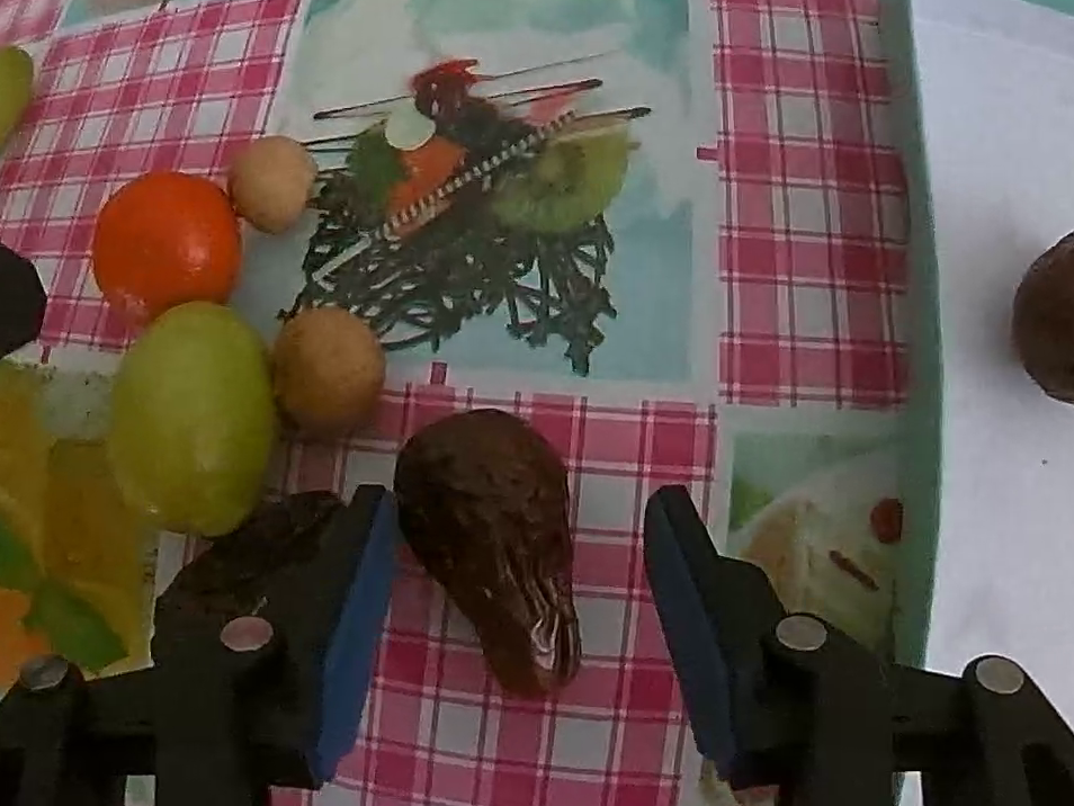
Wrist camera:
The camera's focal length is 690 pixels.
**Question:** If you cut the photo in half but wanted to keep the small round brown fruit at x=327, y=352, which half would you throw away, left or right?
**Answer:** Right

**Question:** Moving sideways at a steady speed, the small round brown fruit at x=327, y=352 would exit the picture quickest by heading which way, left or right?
**Answer:** Left

